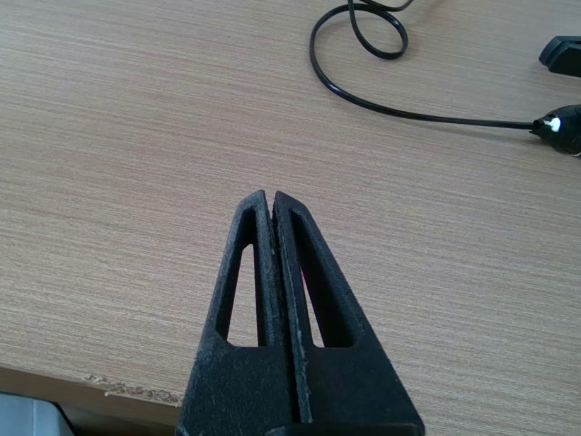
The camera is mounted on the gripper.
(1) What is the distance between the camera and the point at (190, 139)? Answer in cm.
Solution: About 26.9 cm.
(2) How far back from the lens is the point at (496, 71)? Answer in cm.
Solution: About 37.5 cm.
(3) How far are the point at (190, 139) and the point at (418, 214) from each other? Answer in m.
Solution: About 0.139 m.
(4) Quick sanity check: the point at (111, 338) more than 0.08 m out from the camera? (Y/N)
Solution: Y.
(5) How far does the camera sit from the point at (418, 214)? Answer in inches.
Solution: About 10.5 in.
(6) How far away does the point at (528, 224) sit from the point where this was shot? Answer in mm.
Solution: About 277 mm.
